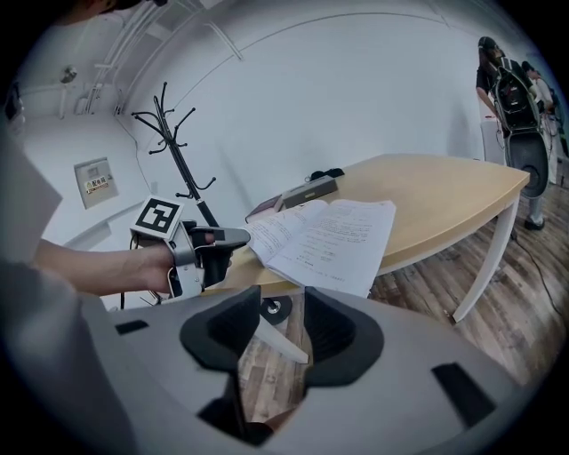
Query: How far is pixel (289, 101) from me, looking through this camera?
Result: 83.0 cm
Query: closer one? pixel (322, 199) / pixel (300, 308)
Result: pixel (322, 199)
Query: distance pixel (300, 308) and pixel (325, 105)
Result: 155.5 cm
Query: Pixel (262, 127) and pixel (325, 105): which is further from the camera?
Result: pixel (262, 127)
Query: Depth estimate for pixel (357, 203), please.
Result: 30.9 cm
